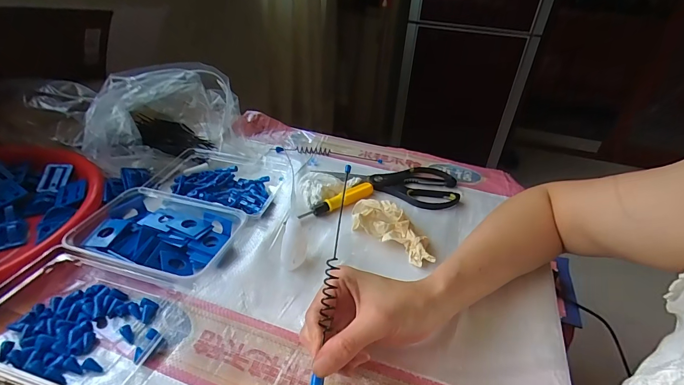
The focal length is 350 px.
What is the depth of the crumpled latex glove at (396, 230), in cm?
43.6
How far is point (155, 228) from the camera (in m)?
0.389
